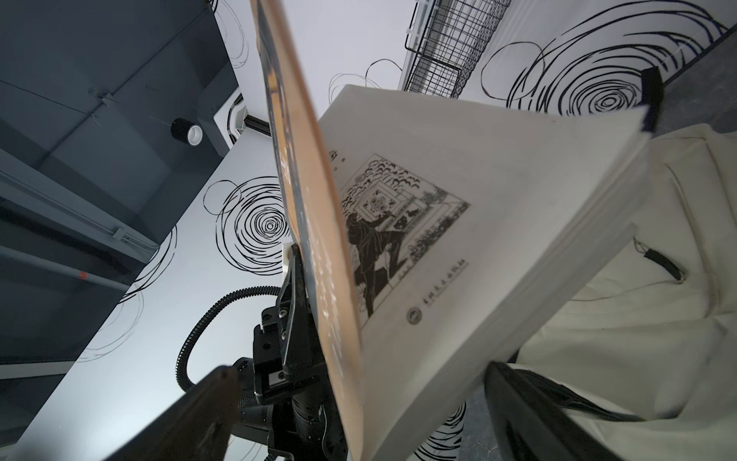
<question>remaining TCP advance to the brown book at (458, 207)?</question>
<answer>0.9 in</answer>
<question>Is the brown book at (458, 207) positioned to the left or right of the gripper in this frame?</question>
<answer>right</answer>
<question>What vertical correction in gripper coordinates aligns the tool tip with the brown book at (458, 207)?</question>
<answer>2.1 in up</answer>
